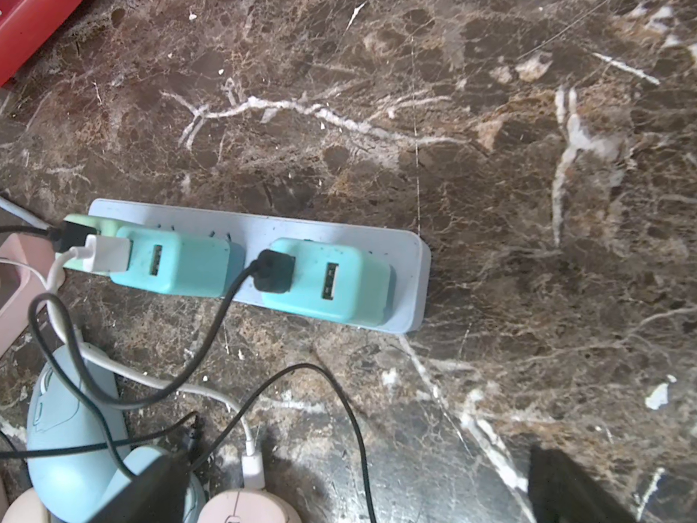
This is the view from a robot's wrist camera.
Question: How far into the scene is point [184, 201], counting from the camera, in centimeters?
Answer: I'd estimate 27.8 centimeters.

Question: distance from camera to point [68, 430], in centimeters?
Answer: Somewhere near 25.2 centimeters.

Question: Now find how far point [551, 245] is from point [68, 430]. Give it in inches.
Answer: Estimated: 11.4 inches.

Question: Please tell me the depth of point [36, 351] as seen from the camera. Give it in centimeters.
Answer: Its depth is about 32.5 centimeters.

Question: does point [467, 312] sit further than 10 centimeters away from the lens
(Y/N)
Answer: Y

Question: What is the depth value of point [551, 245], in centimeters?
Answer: About 18.3 centimeters from the camera.

